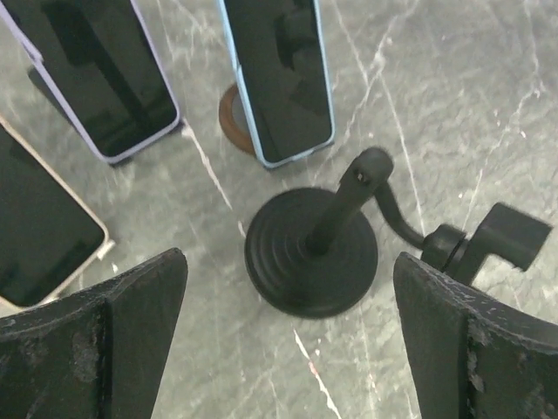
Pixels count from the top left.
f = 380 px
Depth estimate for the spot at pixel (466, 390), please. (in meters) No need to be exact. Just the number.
0.08
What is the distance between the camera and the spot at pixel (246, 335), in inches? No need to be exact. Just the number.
11
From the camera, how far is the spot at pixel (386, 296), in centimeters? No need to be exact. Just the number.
31
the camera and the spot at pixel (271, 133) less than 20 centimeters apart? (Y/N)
N
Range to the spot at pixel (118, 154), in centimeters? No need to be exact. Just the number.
31
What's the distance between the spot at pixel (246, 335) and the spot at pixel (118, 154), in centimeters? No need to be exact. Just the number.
17
